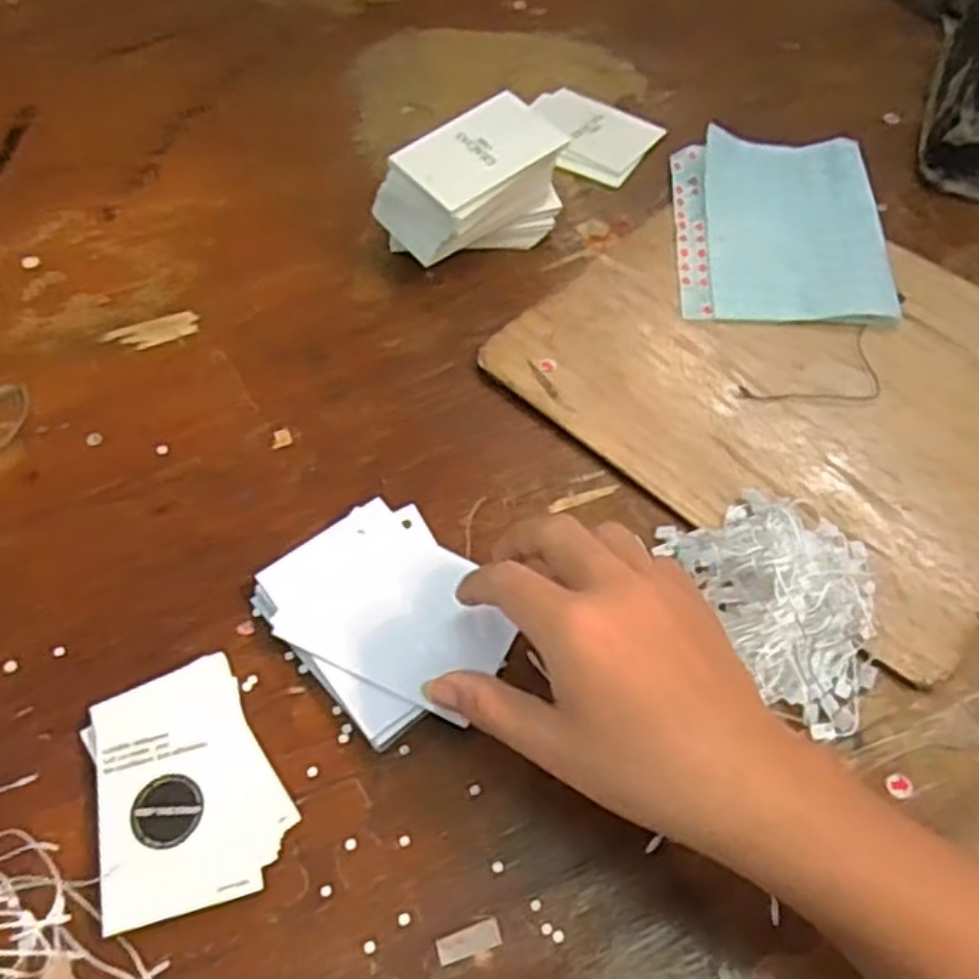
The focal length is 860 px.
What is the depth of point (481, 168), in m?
0.498
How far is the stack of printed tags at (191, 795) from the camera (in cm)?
36.7
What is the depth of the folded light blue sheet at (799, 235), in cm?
54.1
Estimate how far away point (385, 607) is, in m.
0.397
